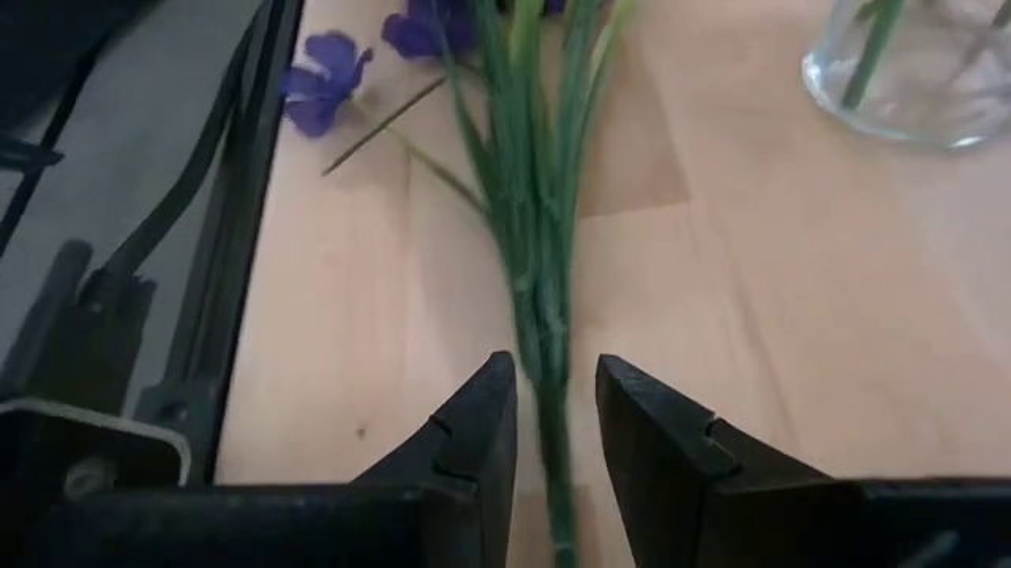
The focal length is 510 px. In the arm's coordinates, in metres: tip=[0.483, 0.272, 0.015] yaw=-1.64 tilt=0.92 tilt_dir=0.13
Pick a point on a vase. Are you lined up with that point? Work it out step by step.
Vase: pixel (907, 63)
Spot straight below the gripper: (569, 381)
Offset right in the image: about 0.103 m
Offset up in the image: about 0.091 m
Image right, in the arm's axes = (cos(yaw), sin(yaw)) = (cos(-1.64), sin(-1.64)) = (-0.069, -0.998)
Image up, in the arm's axes = (-sin(yaw), cos(yaw)) = (0.998, -0.069)
Move = offset right * image right + offset up * image up = 0.103 * (-0.069, -0.998) + 0.091 * (0.998, -0.069) = (0.084, -0.109) m
New position = tip + move = (0.483, 0.272) + (0.084, -0.109) = (0.567, 0.163) m
Distance to move = sqrt(0.084^2 + (-0.109)^2) = 0.138 m
Lined up (within 0.02 m)? 0.138 >= 0.02, so no
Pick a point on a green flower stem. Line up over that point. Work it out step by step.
Green flower stem: pixel (872, 46)
Spot straight below the gripper: (569, 381)
Offset right in the image: about 0.086 m
Offset up in the image: about 0.084 m
Image right, in the arm's axes = (cos(yaw), sin(yaw)) = (cos(-1.64), sin(-1.64)) = (-0.069, -0.998)
Image up, in the arm's axes = (-sin(yaw), cos(yaw)) = (0.998, -0.069)
Move = offset right * image right + offset up * image up = 0.086 * (-0.069, -0.998) + 0.084 * (0.998, -0.069) = (0.078, -0.092) m
New position = tip + move = (0.483, 0.272) + (0.078, -0.092) = (0.561, 0.180) m
Distance to move = sqrt(0.078^2 + (-0.092)^2) = 0.121 m
Lined up before moving (within 0.02 m)? 0.121 >= 0.02, so no
